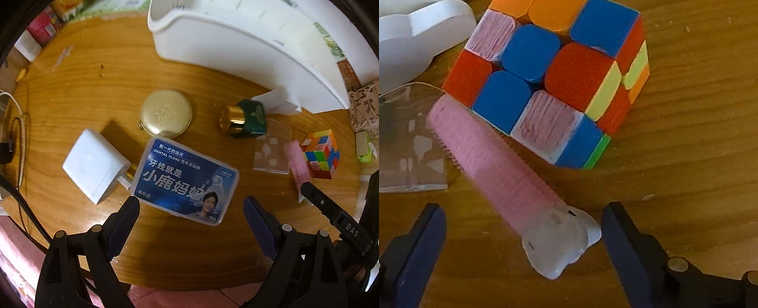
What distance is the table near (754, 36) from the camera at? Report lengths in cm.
11.4
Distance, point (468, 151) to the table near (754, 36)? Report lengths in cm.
15.3
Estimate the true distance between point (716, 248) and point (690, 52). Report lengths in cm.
9.1
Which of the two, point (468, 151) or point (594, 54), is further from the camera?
point (468, 151)
